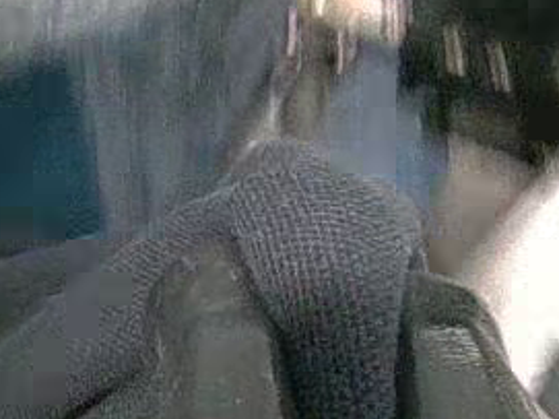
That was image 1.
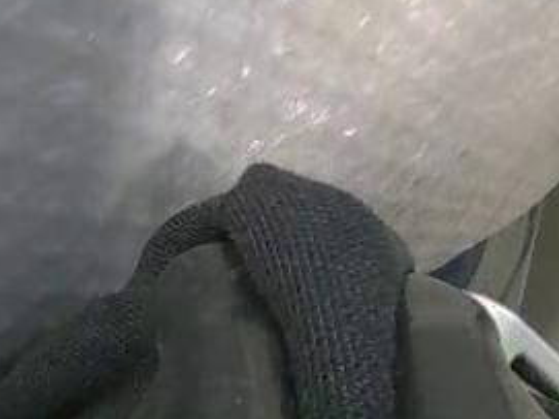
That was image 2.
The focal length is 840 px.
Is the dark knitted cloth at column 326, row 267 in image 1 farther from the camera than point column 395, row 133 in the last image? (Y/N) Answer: N.
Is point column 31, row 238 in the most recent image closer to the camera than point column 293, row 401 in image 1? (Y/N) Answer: N.
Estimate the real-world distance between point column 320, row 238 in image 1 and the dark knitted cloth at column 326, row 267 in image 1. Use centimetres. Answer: Around 0.3 cm.
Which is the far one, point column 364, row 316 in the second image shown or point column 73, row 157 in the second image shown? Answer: Point column 73, row 157 in the second image shown.
